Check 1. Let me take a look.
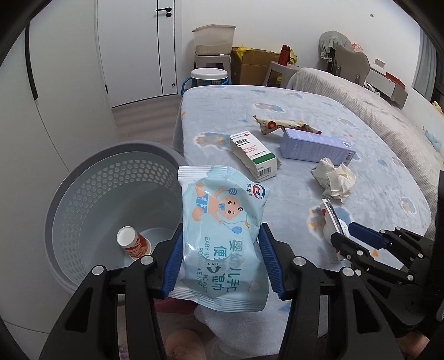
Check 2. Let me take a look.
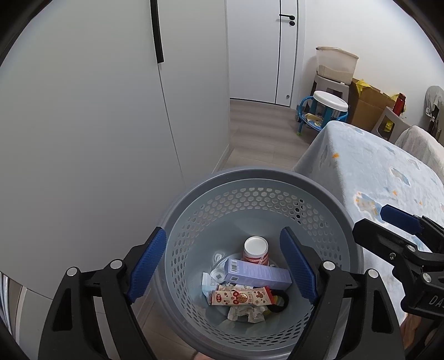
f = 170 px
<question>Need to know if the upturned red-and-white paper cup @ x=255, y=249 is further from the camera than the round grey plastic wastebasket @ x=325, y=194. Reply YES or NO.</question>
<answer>YES.</answer>
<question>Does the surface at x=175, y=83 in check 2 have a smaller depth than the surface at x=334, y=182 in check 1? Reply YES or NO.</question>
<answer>NO.</answer>
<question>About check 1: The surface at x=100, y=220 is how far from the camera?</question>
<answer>11.8 inches.</answer>
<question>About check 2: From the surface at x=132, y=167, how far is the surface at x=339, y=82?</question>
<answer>60.7 inches.</answer>
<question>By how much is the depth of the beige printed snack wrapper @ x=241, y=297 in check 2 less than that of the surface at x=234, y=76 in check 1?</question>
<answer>45.1 inches.</answer>
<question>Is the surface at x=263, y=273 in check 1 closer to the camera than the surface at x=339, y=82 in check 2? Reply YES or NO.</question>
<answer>YES.</answer>
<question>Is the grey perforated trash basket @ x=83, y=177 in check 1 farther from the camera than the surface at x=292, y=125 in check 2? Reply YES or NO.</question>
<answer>NO.</answer>
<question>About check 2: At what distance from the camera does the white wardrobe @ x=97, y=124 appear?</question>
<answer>8.7 inches.</answer>
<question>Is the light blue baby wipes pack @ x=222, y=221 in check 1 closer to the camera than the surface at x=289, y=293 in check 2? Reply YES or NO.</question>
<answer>YES.</answer>
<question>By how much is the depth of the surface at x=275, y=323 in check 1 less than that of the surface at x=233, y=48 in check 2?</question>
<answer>45.1 inches.</answer>
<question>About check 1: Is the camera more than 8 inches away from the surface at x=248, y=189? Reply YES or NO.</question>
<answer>NO.</answer>
